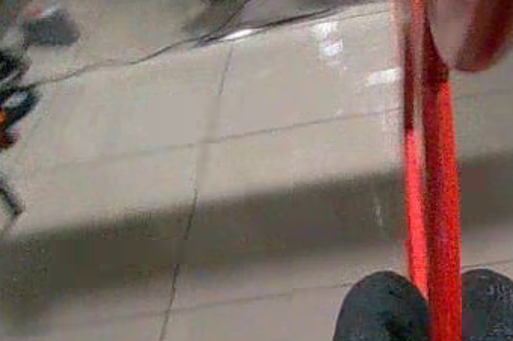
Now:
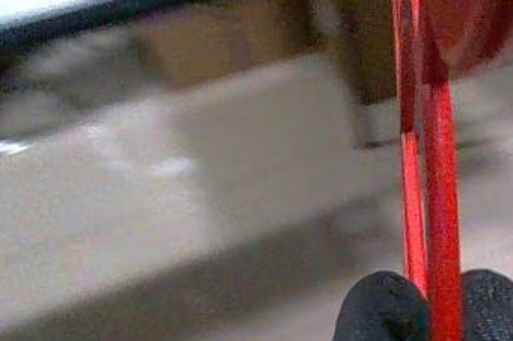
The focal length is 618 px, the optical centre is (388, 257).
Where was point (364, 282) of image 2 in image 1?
on the gripper
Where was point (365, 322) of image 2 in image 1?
on the gripper
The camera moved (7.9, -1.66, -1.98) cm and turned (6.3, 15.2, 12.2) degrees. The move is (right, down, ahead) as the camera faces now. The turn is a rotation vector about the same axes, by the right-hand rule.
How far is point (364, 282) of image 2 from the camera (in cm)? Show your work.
Match in image 1: it moves with the camera, so can't triangulate
Depth ≈ 8.8 cm
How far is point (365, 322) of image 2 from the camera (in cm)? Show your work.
Match in image 1: it moves with the camera, so can't triangulate
Depth ≈ 7.5 cm
